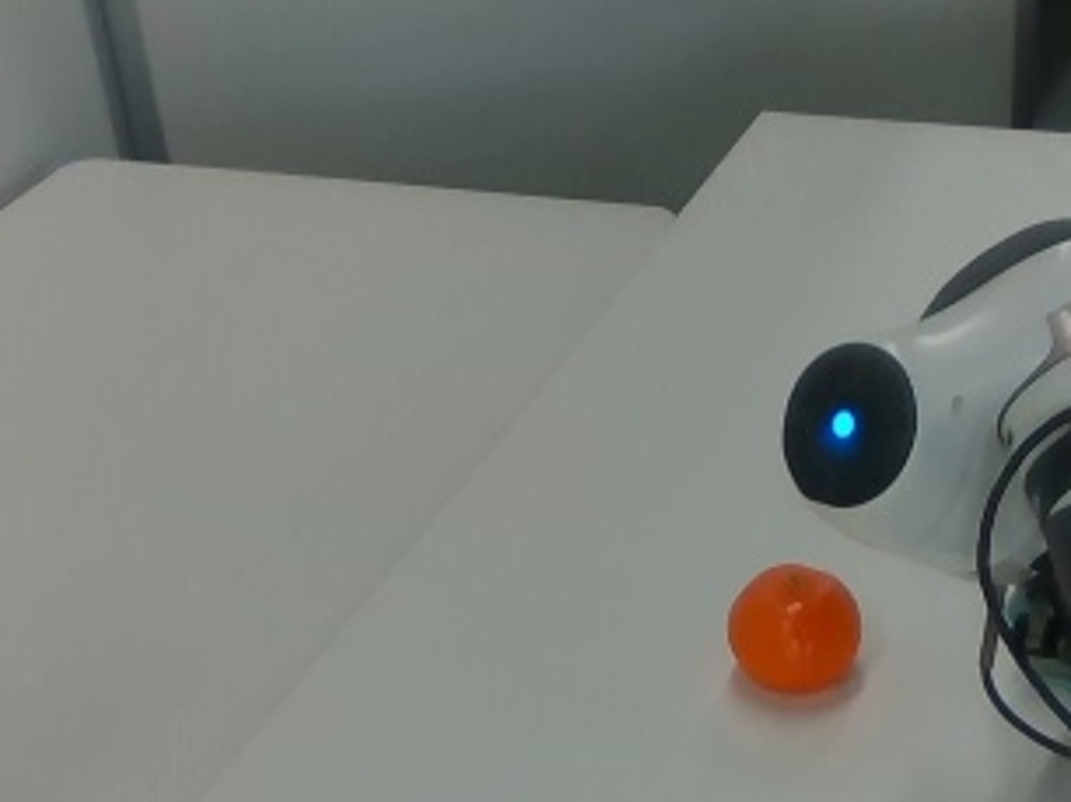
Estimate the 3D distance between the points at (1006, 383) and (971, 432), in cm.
2.5
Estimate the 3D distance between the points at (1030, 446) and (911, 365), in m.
0.062
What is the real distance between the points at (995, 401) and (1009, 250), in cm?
6.7
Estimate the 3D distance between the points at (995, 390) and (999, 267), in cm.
5.6
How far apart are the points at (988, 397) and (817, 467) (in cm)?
7.5
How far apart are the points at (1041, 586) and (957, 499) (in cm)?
18.1
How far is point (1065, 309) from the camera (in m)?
0.866
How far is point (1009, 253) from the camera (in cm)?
89.3
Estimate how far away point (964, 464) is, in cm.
88.9
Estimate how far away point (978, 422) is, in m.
0.885
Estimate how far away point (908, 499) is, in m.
0.880
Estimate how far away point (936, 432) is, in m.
0.866
